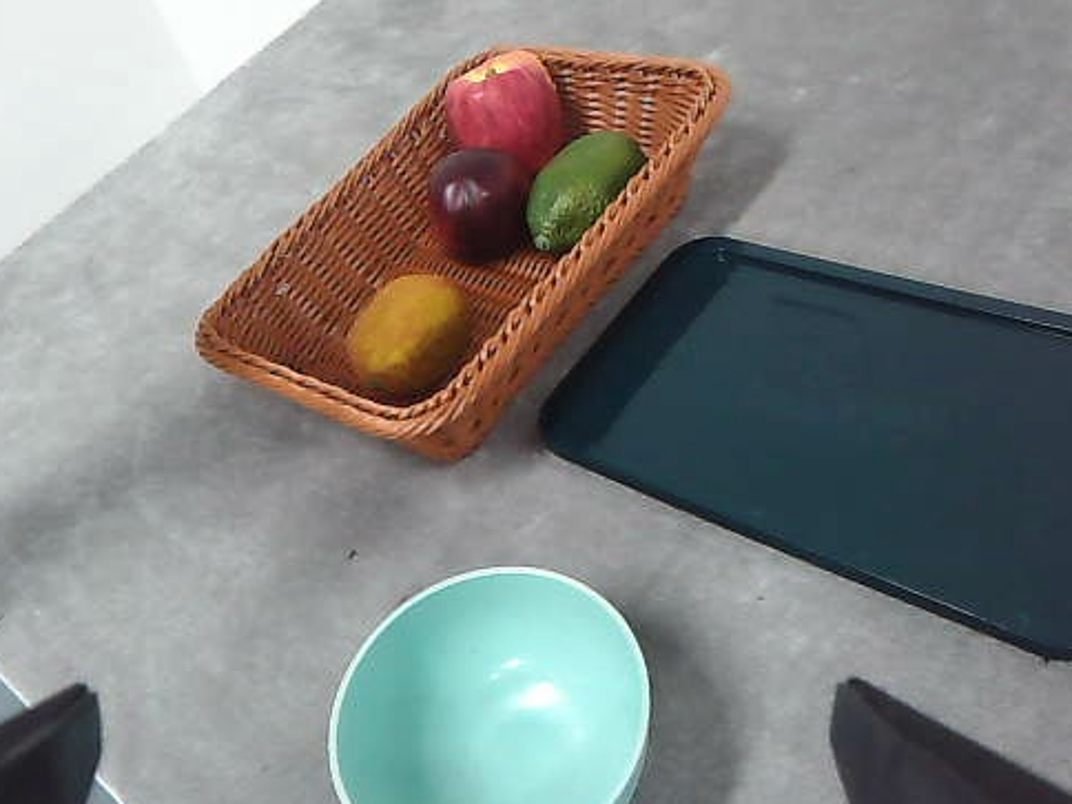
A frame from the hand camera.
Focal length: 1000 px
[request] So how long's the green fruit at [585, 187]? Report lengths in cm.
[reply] 7.6 cm
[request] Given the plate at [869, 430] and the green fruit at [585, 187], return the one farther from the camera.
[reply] the green fruit
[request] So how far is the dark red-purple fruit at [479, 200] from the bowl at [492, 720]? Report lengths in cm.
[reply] 29.1 cm
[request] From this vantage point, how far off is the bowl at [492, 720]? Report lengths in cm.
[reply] 41.2 cm
